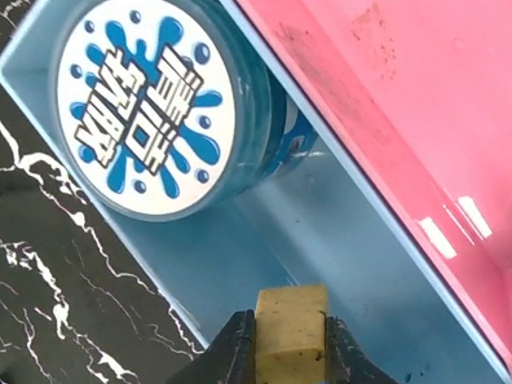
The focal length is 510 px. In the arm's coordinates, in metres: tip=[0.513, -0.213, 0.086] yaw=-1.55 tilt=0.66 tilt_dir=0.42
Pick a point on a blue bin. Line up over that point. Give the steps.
Blue bin: at (318, 247)
Going straight down, the gripper lands at: (294, 323)
Offset right in the image: about -0.010 m (measured in the arm's xy plane; from this camera angle, the point appears right of the landing spot)
Offset up in the image: about 0.007 m
Image right, in the arm's axes = (cos(yaw), sin(yaw)) = (cos(-1.55), sin(-1.55)) = (0.021, -1.000)
Image up, in the arm's axes = (-sin(yaw), cos(yaw)) = (1.000, 0.021)
Move = offset right * image right + offset up * image up = -0.010 * (0.021, -1.000) + 0.007 * (1.000, 0.021) = (0.007, 0.010) m
New position = tip + move = (0.513, -0.213) + (0.007, 0.010) = (0.520, -0.203) m
Length of the move = sqrt(0.007^2 + 0.010^2) = 0.012 m
Lined up before moving (within 0.02 m)? 0.012 < 0.02, so yes
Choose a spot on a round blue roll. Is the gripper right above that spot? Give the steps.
Round blue roll: at (150, 101)
Going straight down, the gripper lands at: (294, 323)
Offset right in the image: about -0.039 m
Offset up in the image: about 0.063 m
Image right, in the arm's axes = (cos(yaw), sin(yaw)) = (cos(-1.55), sin(-1.55)) = (0.021, -1.000)
Image up, in the arm's axes = (-sin(yaw), cos(yaw)) = (1.000, 0.021)
Move = offset right * image right + offset up * image up = -0.039 * (0.021, -1.000) + 0.063 * (1.000, 0.021) = (0.062, 0.040) m
New position = tip + move = (0.513, -0.213) + (0.062, 0.040) = (0.575, -0.173) m
Length of the move = sqrt(0.062^2 + 0.040^2) = 0.074 m
Lined up (within 0.02 m)? 0.074 >= 0.02, so no
